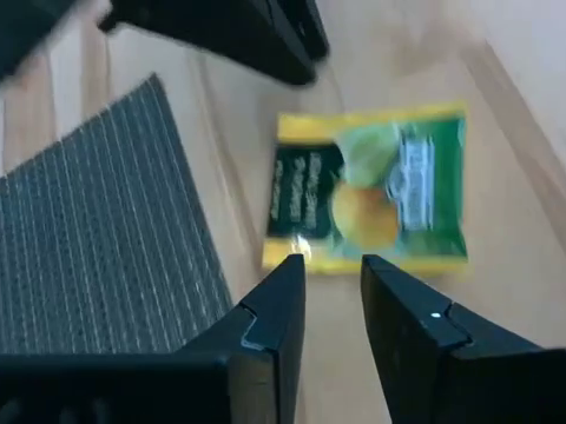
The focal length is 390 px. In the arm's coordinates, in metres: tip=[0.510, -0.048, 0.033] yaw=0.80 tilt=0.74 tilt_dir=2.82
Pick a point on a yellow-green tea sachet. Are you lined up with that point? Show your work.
Yellow-green tea sachet: pixel (370, 187)
Where the gripper would land if lowered vertically: (369, 288)
Error right in the picture ≈ 0.003 m
Error up in the picture ≈ 0.039 m
Picture right, in the arm's axes = (cos(yaw), sin(yaw)) = (cos(0.80), sin(0.80)) = (0.697, 0.717)
Picture up, in the arm's axes = (-sin(yaw), cos(yaw)) = (-0.717, 0.697)
Move = error right · picture right + error up · picture up = 0.003 · (0.697, 0.717) + 0.039 · (-0.717, 0.697) = (-0.026, 0.029) m
New position = tip + move = (0.510, -0.048) + (-0.026, 0.029) = (0.484, -0.019) m
Distance to move = √((-0.026)² + 0.029²) = 0.039 m
Lined up (within 0.02 m)? 0.039 ≥ 0.02, so no
